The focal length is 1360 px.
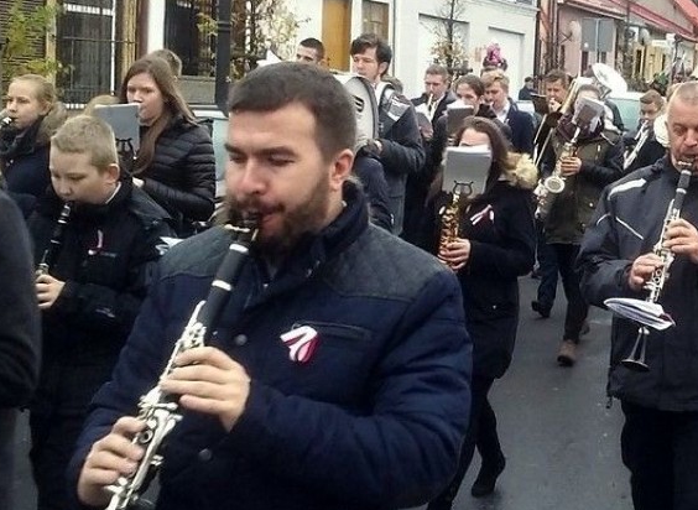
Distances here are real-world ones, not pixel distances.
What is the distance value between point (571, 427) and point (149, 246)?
375cm

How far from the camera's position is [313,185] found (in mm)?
2470

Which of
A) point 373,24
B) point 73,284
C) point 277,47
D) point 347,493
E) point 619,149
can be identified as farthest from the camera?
point 373,24

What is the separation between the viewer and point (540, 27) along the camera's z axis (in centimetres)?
3485

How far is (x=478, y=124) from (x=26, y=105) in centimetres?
217

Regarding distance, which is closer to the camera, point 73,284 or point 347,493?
point 347,493

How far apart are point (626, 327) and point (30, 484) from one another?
9.55 feet

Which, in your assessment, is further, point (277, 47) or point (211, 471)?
point (277, 47)

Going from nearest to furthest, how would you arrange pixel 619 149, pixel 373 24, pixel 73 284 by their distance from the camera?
pixel 73 284
pixel 619 149
pixel 373 24

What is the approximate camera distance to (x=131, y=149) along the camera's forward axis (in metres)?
5.97

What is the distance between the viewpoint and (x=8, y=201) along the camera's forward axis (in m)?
3.04

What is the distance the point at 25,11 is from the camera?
15.8m

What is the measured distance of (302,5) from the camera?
22.6 metres

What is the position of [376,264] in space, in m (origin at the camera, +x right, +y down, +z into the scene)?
(0.05, 0.02, 2.53)

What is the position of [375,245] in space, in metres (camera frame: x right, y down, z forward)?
(0.05, -0.02, 2.58)

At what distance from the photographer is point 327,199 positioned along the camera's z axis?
2.51m

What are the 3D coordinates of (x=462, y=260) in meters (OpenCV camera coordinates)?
(0.46, 0.02, 5.55)

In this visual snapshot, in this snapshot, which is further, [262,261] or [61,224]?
[61,224]

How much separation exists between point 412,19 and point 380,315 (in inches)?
971

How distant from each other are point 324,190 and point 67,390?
2.09 meters

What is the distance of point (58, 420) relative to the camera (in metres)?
4.33

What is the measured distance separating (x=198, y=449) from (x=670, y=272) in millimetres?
2500

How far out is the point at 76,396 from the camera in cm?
433
